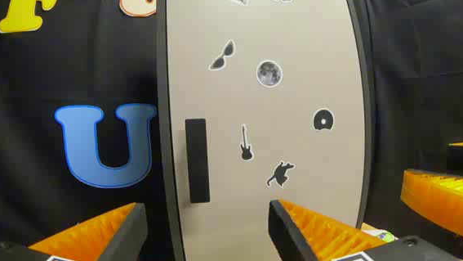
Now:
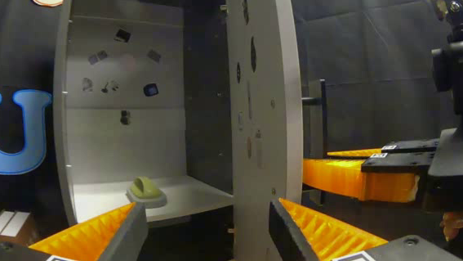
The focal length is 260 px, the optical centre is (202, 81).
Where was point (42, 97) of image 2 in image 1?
[147, 110]
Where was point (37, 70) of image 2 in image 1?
[139, 83]
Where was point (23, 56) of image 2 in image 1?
[122, 70]
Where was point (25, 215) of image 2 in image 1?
hidden
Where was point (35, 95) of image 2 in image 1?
[139, 108]
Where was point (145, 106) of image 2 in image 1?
hidden
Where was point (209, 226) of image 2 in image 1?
hidden
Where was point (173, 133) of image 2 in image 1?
hidden
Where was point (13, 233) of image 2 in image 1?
hidden
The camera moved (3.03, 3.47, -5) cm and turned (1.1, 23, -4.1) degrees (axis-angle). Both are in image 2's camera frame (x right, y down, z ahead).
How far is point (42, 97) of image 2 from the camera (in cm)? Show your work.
Same point in image 1: (147, 110)
Lens distortion: too large to triangulate
Depth ≈ 69.2 cm
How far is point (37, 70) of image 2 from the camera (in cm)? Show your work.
Same point in image 1: (139, 83)
Lens distortion: too large to triangulate
Depth ≈ 68.9 cm
